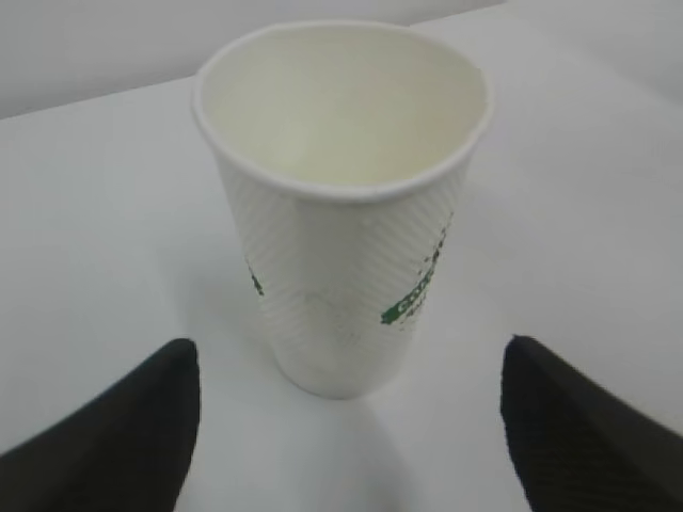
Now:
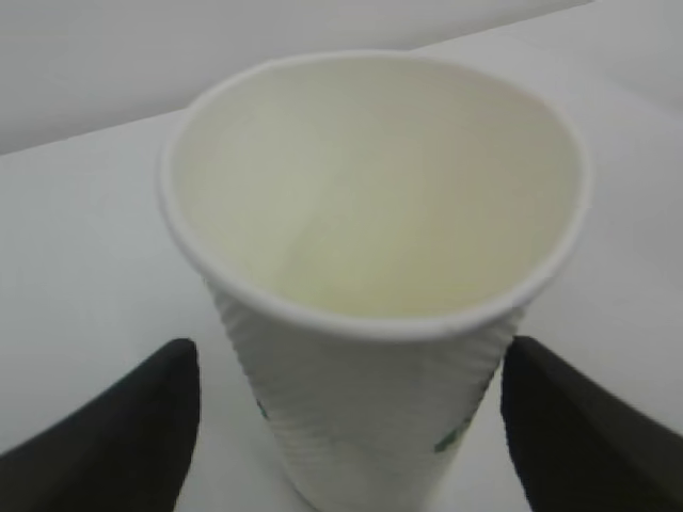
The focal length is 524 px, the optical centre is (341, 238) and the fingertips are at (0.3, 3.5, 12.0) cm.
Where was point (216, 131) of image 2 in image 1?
[232, 73]
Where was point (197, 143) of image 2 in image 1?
[219, 79]
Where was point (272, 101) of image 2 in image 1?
[275, 54]
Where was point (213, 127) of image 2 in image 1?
[231, 69]
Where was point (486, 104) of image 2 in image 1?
[428, 57]
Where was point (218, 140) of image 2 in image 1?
[234, 79]
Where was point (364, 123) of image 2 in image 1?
[342, 72]
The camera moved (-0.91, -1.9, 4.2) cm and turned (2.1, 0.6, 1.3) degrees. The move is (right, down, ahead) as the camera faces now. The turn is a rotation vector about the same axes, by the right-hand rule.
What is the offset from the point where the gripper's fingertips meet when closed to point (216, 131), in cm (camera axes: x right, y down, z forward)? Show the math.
Same point in image 1: (232, 73)
Lens distortion: small
Without the rotation = (232, 73) rotated by (-2.1, -0.6, -1.3) degrees = (224, 96)
Parallax in y = 96 - 131 = -35 px
Pixels from centre = 96 - 238 = -142 px
Depth = (focal length × move down - pixels from centre × move ahead) / parallax = (524 × (-1.9) - (-142) × 4.2) / (-35) = (-995.6 - (-596.4)) / (-35) = -399.2 / (-35) = 11.4 cm
Right of the camera = (x - centre x) × depth / focal length = (216 - 341) × 11.4 / 524 = -2.7 cm
Down from the camera = (y - centre y) × depth / focal length = (131 - 238) × 11.4 / 524 = -2.3 cm
Offset = (right, down, depth) - fingertips = (-2.7, -2.3, 11.4) - (0.3, 3.5, 12.0) = (-3.0, -5.8, -0.6) cm
Between the fingers? no
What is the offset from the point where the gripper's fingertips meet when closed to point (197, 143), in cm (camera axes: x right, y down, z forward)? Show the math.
Same point in image 1: (219, 79)
Lens distortion: small
Without the rotation = (219, 79) rotated by (-2.1, -0.6, -1.3) degrees = (211, 102)
Parallax in y = 102 - 143 = -41 px
Pixels from centre = 102 - 238 = -136 px
Depth = (focal length × move down - pixels from centre × move ahead) / parallax = (524 × (-1.9) - (-136) × 4.2) / (-41) = (-995.6 - (-571.2)) / (-41) = -424.4 / (-41) = 10.4 cm
Right of the camera = (x - centre x) × depth / focal length = (197 - 341) × 10.4 / 524 = -2.9 cm
Down from the camera = (y - centre y) × depth / focal length = (143 - 238) × 10.4 / 524 = -1.9 cm
Offset = (right, down, depth) - fingertips = (-2.9, -1.9, 10.4) - (0.3, 3.5, 12.0) = (-3.2, -5.4, -1.6) cm
Between the fingers? no
